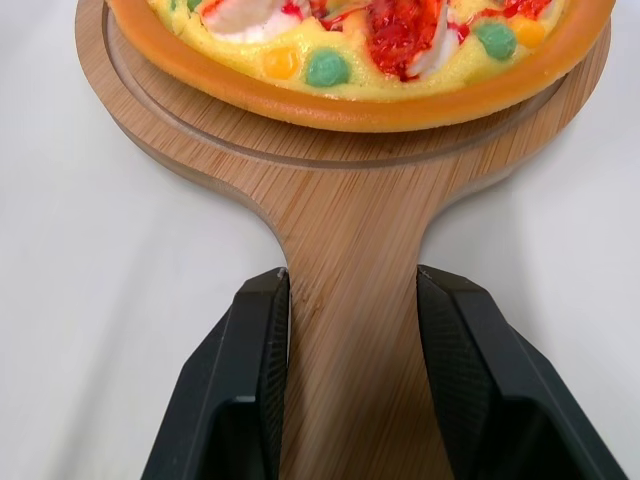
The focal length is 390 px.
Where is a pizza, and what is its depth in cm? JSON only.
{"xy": [372, 50], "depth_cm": 9.9}
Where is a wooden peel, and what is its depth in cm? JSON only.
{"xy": [347, 200], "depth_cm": 10.4}
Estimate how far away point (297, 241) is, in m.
0.098
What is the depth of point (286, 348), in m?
0.085
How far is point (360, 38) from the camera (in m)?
0.100
